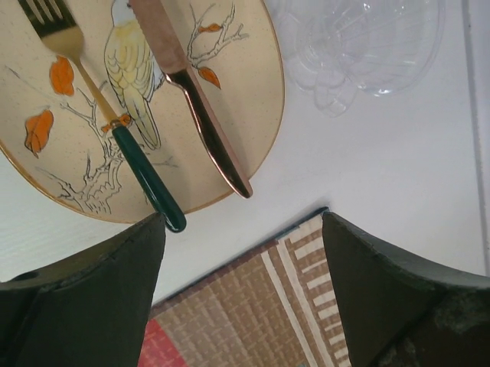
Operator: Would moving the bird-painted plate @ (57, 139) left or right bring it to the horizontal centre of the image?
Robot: right
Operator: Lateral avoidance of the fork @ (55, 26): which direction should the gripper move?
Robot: right
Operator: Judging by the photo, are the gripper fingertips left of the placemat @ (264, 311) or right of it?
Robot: left
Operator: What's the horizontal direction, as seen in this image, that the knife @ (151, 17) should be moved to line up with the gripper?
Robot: right
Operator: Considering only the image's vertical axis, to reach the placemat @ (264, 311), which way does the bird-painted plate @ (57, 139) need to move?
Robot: down
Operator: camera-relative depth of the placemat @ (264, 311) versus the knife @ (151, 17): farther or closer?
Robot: farther
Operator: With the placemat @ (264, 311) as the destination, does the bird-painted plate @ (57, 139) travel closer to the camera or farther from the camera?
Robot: farther
